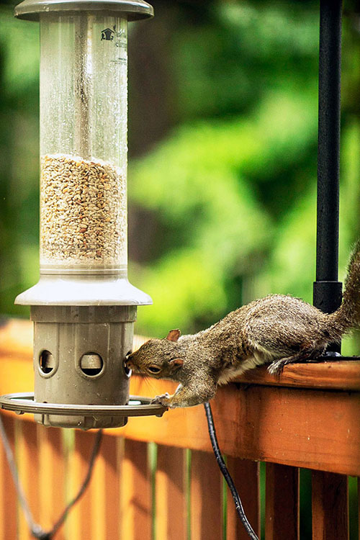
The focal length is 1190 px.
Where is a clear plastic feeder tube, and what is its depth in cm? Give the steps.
Pixel: (83, 141)
Edges: (83, 11), (83, 268)
Size in the image = 268 - 11 = 257 px
Actual size ≈ 30.5 cm
Depth = focal length · actual size / size in the image = 1190 · 30.5 / 257 = 141.2 cm
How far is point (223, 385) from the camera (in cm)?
143.1
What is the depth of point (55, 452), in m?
1.849
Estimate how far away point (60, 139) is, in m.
1.419
